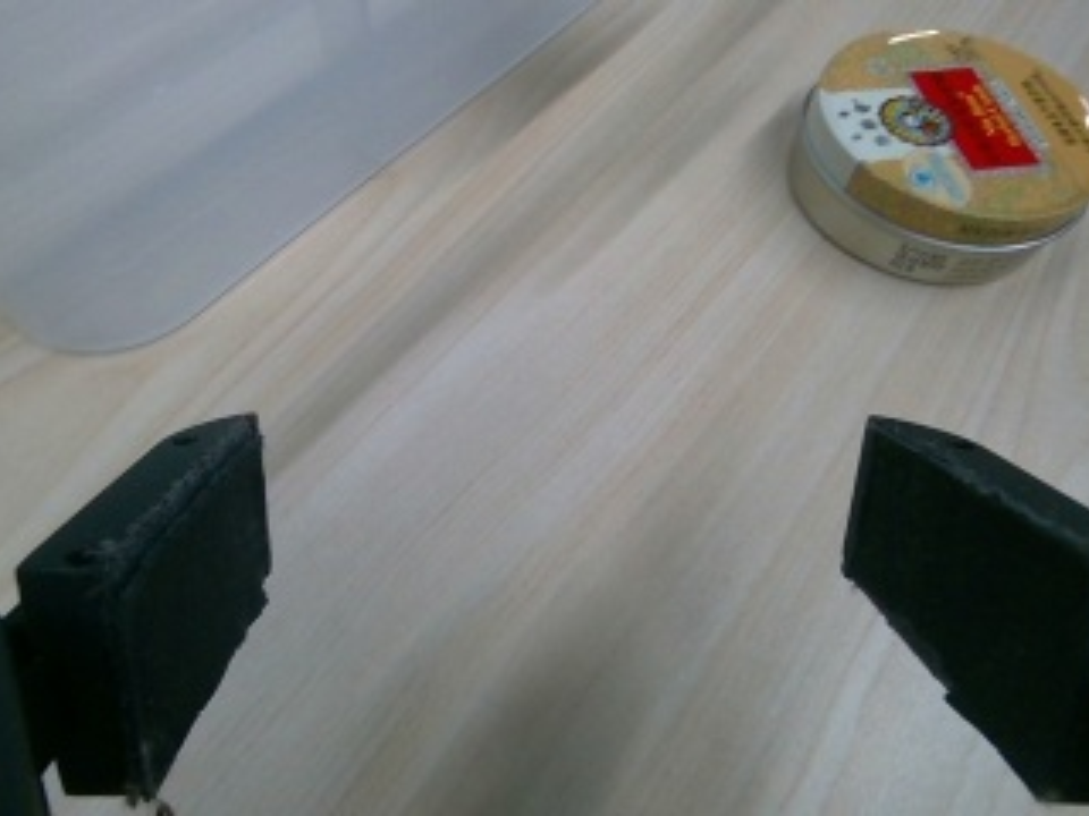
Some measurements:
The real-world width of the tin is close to 6.7 cm.
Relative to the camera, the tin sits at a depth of 17.4 cm.
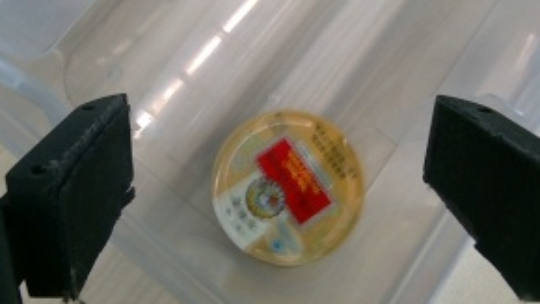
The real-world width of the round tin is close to 6.7 cm.
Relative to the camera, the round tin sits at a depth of 17.9 cm.
